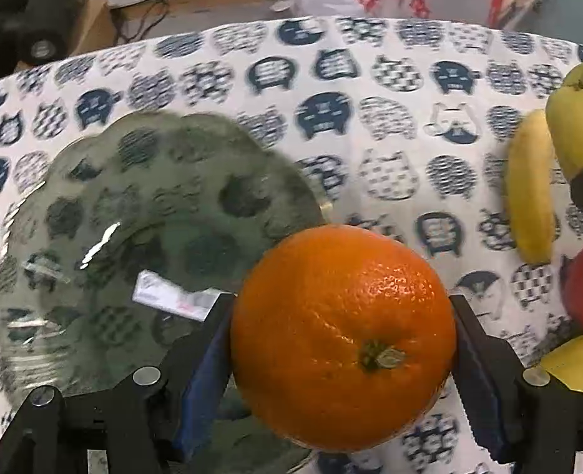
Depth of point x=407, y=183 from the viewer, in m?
approx. 0.246 m
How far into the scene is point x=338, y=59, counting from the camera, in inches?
approx. 10.3 in
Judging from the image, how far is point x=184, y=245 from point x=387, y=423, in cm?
approx. 20.3 cm
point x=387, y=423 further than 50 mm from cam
yes
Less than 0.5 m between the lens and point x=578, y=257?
yes
